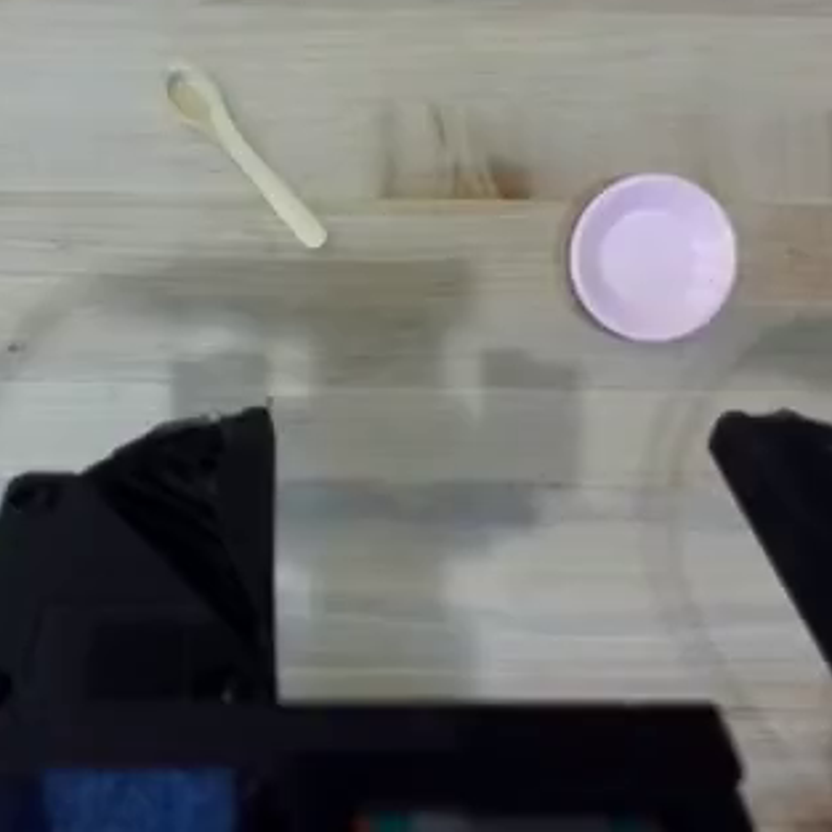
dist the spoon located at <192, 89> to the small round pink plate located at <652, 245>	9 in.
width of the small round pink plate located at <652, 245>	3 in.
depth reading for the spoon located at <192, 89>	18 in.
